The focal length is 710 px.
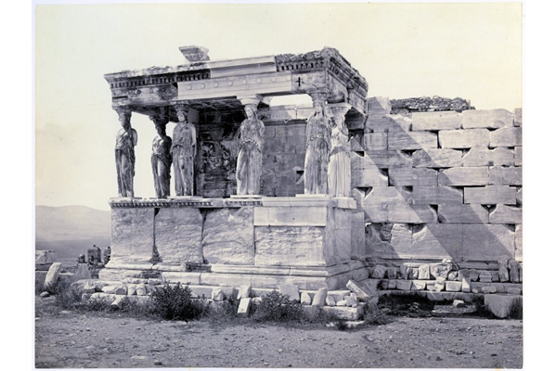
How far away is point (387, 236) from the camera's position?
12.5m

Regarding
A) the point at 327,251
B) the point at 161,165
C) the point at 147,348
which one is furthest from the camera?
the point at 161,165

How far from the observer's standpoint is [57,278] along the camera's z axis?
11820mm

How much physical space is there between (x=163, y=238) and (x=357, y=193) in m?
3.65

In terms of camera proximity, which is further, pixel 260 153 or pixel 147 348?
pixel 260 153

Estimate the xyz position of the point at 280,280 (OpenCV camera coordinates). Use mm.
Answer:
(33, 1362, 10148)

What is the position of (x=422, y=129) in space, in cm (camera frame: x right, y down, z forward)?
(253, -98, 1241)

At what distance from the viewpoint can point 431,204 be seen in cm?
1229

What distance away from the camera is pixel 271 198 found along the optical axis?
10.4 metres

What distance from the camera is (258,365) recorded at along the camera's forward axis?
24.9ft

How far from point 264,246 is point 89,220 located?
1692 centimetres

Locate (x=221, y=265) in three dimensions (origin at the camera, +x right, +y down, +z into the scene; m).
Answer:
(-0.86, 1.21, 10.68)

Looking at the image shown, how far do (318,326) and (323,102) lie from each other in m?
3.36

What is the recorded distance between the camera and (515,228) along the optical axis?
1191cm

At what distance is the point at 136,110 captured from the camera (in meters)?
12.0

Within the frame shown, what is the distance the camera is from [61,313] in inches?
403

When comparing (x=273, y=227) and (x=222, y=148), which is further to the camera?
(x=222, y=148)

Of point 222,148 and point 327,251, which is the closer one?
point 327,251

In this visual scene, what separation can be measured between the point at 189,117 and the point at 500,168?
5.43 meters

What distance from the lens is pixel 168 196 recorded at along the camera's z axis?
38.2 feet

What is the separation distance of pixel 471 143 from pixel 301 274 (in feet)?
13.5

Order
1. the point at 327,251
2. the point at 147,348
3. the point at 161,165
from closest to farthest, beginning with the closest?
the point at 147,348
the point at 327,251
the point at 161,165

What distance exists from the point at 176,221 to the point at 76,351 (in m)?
3.30
